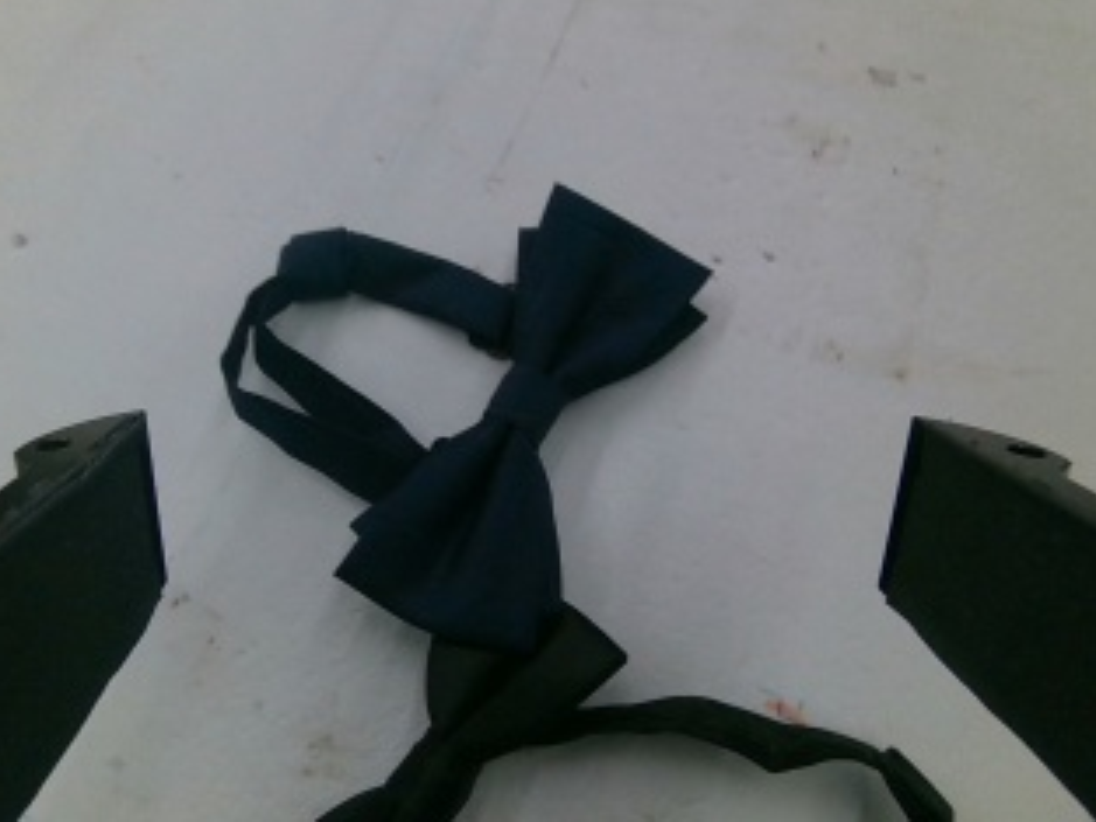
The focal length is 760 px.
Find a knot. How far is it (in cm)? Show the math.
Pixel: (530, 400)
Edge pixels: (500, 383), (556, 420)
Size in pixels = √((556 - 500)² + (420 - 383)²) = 67 px
Real size ≈ 1.7 cm
Depth = focal length · real size / size in pixels = 760 · 1.7 / 67 = 19.3 cm
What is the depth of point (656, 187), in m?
0.228
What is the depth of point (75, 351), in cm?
23.9
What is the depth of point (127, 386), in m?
0.231
